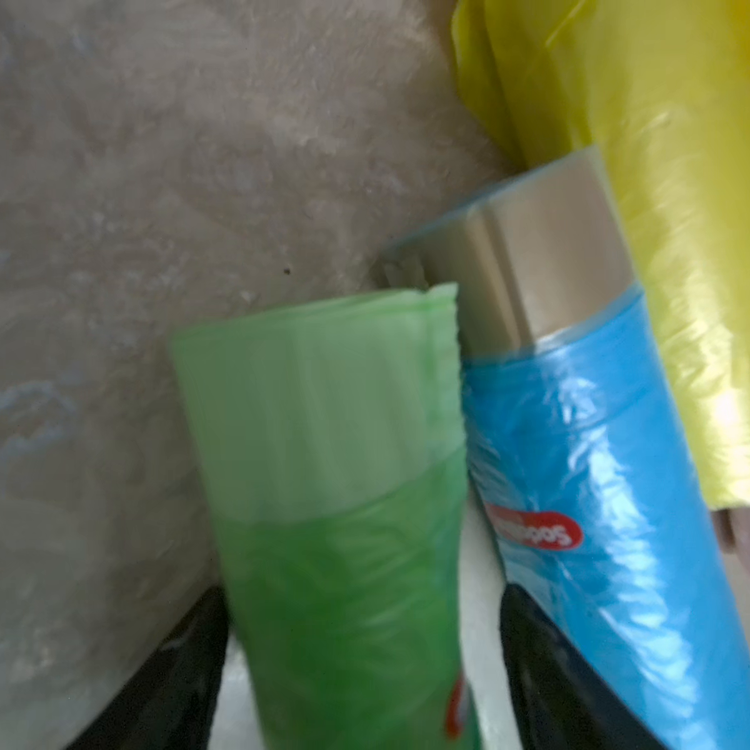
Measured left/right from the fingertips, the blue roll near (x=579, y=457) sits 3.9 centimetres to the right.
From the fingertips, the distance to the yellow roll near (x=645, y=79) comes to 11.6 centimetres.
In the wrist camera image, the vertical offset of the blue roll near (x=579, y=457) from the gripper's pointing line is 4.0 centimetres up.
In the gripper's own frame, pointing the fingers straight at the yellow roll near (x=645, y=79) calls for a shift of 5.4 centimetres to the right and 9.7 centimetres up.
